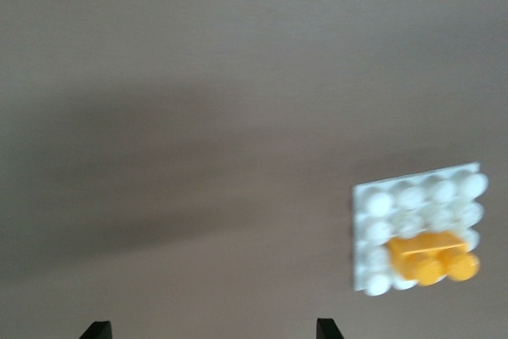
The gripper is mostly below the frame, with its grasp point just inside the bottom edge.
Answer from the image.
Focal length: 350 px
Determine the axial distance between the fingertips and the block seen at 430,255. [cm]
approx. 15.9 centimetres
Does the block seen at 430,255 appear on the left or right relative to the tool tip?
right
